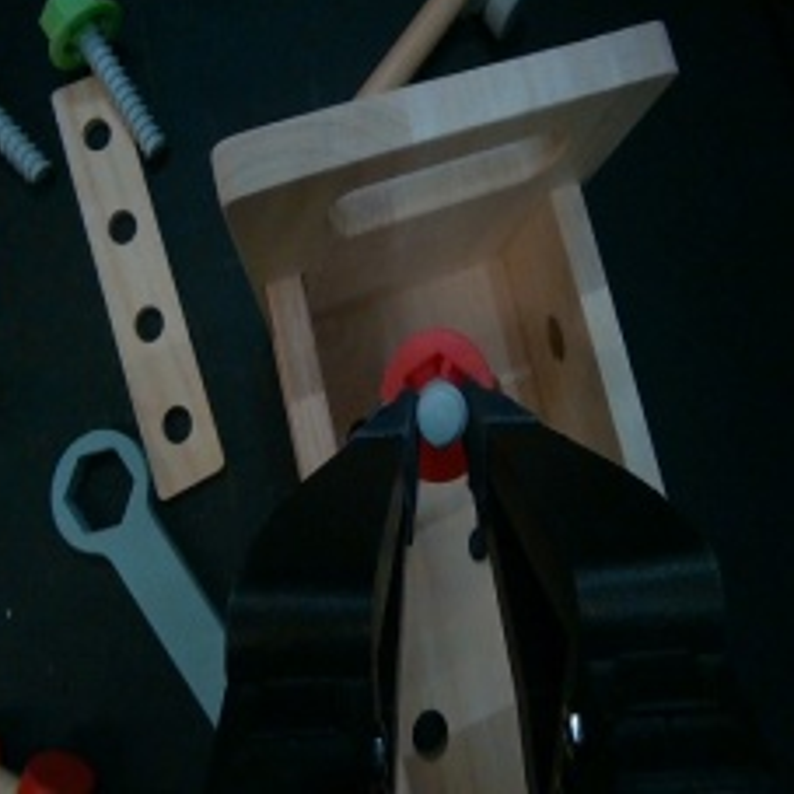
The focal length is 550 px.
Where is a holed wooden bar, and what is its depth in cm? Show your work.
Location: (134, 253)
Edges: (103, 292), (170, 273)
Size in the image = √((170 − 103)² + (292 − 273)²) = 70 px
Real size ≈ 2.9 cm
Distance = focal length × real size / size in the image = 550 × 2.9 / 70 = 22.8 cm
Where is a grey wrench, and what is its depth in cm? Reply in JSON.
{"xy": [124, 512], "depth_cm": 23.1}
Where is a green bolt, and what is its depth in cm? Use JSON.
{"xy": [71, 36], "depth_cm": 24.2}
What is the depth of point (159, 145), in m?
0.248
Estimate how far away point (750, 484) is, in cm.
26.4
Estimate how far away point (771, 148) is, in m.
0.297
